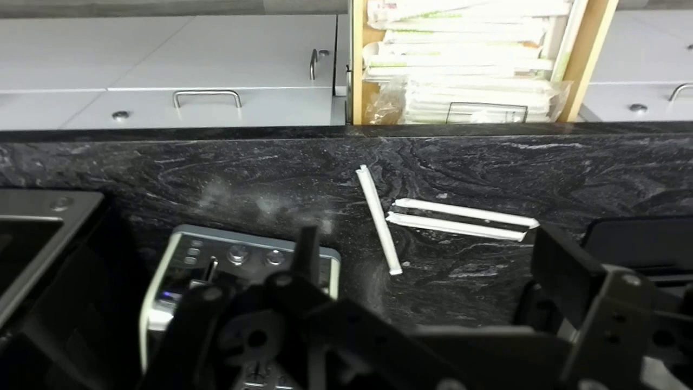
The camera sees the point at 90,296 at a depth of 575 millimetres.
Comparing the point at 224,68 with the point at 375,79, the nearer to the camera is the point at 375,79.
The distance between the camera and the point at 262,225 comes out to 653 millimetres.
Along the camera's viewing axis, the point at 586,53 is 561 millimetres out.
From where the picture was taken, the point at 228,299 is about 106 millimetres away.
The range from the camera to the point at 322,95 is 702 millimetres.
